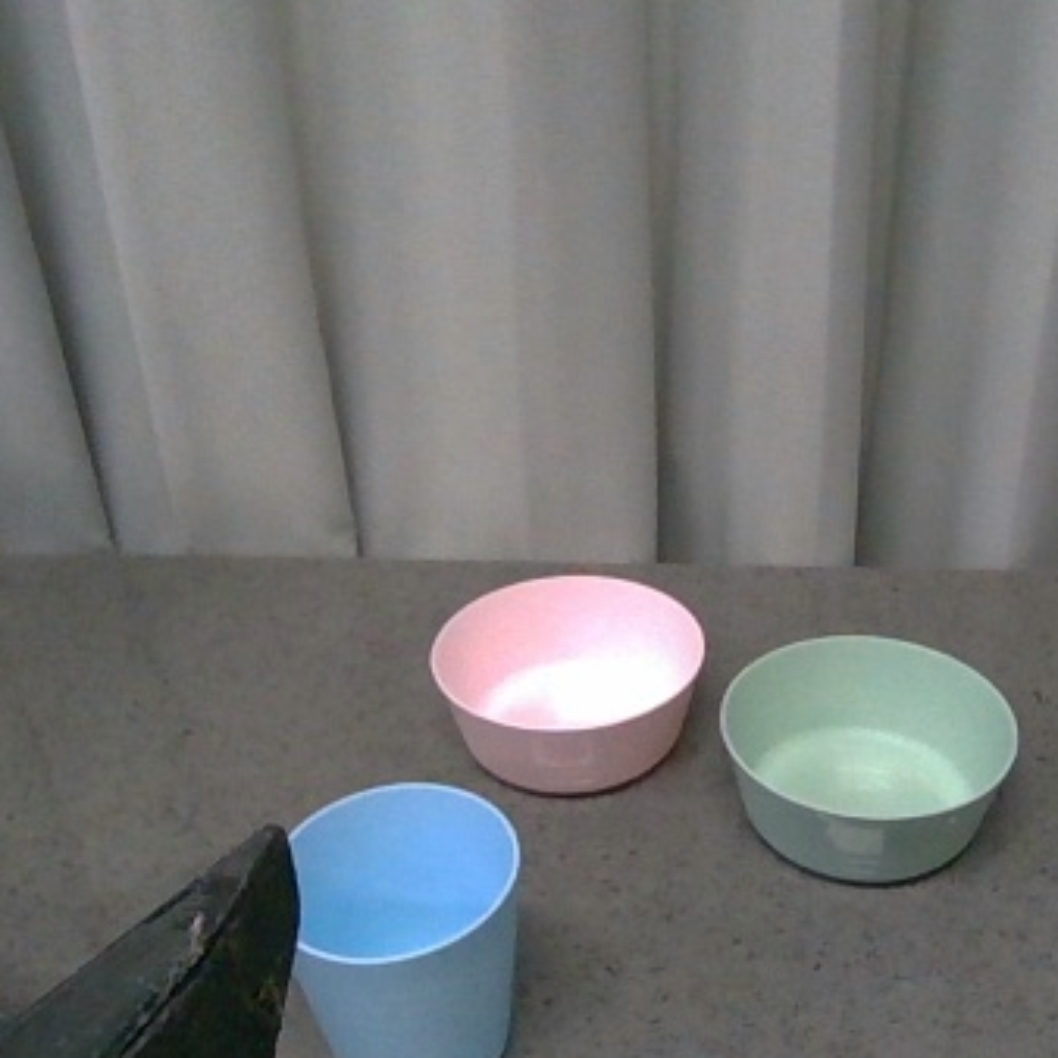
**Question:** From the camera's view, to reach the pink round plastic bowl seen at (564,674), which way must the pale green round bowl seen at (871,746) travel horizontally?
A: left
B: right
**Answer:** A: left

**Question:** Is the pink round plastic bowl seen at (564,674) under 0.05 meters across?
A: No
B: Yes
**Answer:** A: No

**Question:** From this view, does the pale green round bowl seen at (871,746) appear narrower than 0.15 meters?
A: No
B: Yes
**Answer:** B: Yes

